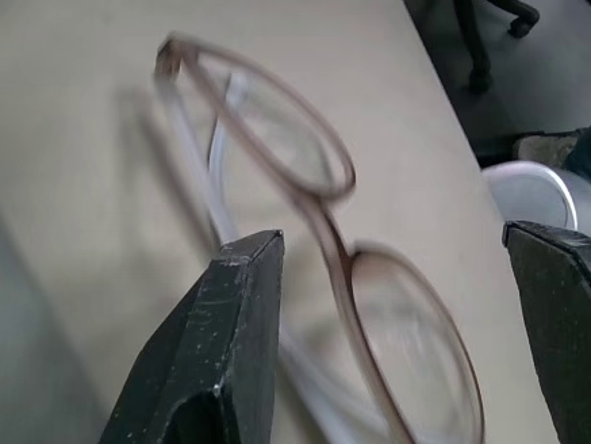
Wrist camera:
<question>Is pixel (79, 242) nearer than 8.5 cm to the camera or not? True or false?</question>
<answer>false</answer>
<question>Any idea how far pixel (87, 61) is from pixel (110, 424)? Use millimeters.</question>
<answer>97</answer>
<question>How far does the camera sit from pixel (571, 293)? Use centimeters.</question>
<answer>7.7</answer>
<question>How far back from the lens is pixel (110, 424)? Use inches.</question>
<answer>2.5</answer>
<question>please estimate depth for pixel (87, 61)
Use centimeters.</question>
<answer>13.2</answer>
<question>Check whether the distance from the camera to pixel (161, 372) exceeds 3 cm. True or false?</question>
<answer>true</answer>
